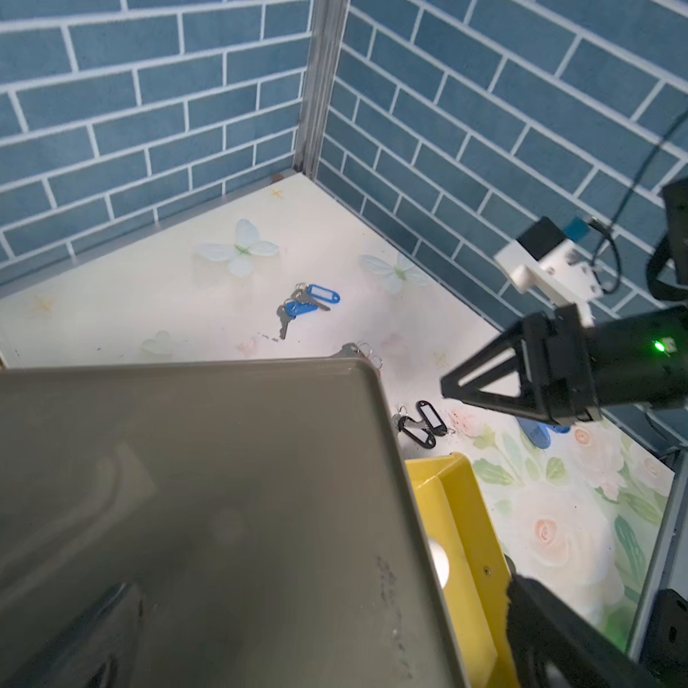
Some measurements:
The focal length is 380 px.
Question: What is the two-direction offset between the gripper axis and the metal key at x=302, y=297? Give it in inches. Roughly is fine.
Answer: 1 inch to the left, then 3 inches down.

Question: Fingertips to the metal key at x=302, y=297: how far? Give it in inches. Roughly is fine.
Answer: Approximately 18 inches.

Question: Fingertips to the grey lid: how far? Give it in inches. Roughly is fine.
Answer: Approximately 4 inches.

